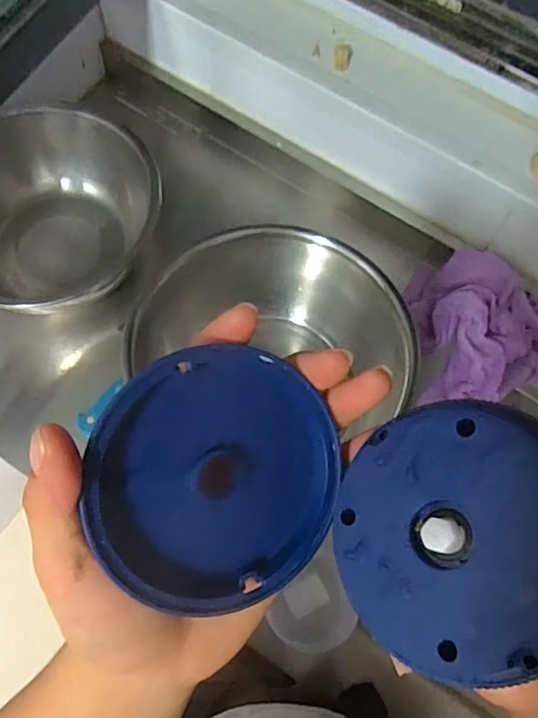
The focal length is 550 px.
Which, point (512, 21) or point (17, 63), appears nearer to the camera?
point (17, 63)

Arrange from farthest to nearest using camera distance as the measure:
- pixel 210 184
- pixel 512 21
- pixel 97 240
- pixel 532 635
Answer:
pixel 210 184 → pixel 97 240 → pixel 512 21 → pixel 532 635

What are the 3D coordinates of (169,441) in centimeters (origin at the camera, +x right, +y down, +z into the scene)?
(-3.3, 2.8, 18.2)

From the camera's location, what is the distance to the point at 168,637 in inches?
7.24

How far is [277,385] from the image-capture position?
0.190 metres

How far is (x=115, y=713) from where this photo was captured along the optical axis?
19.9 centimetres

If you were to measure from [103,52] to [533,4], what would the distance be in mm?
530

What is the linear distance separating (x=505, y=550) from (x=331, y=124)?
1.954ft

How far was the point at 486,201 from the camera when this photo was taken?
2.021 ft

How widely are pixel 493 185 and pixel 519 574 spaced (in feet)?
1.760

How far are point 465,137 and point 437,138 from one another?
3.0 cm

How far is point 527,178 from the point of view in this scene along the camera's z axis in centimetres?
59.3

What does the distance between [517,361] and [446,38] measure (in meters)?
0.353

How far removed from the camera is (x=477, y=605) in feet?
0.493

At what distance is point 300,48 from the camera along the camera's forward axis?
65.3 cm

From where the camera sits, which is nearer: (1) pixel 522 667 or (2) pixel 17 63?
(1) pixel 522 667

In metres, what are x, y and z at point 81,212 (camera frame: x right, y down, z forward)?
(-0.235, -0.179, 0.706)

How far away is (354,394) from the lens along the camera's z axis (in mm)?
191

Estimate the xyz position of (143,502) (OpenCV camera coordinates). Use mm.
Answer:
(-42, 48, 178)

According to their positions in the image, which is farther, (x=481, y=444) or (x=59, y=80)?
(x=59, y=80)

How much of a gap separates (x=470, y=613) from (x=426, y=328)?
52.3 cm

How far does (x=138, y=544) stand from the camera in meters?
0.174

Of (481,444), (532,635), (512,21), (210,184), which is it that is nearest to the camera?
(532,635)
